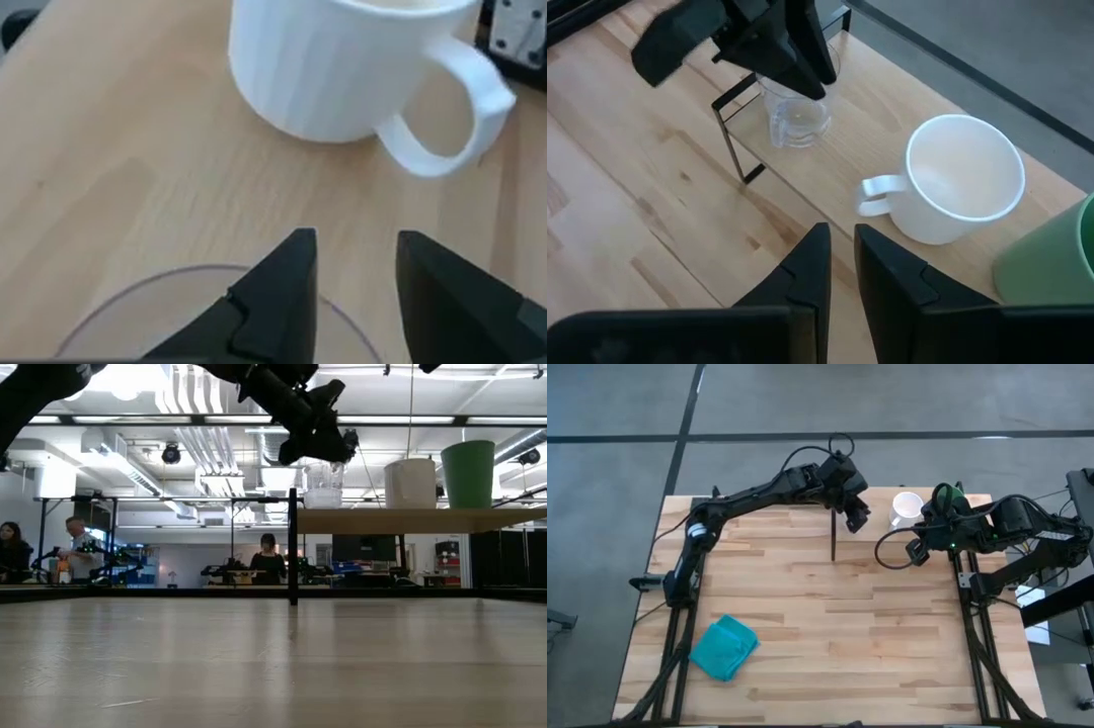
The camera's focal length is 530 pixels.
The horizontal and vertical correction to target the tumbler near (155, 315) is 65 mm left and 61 mm down.
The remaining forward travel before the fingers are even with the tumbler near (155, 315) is 61 mm.
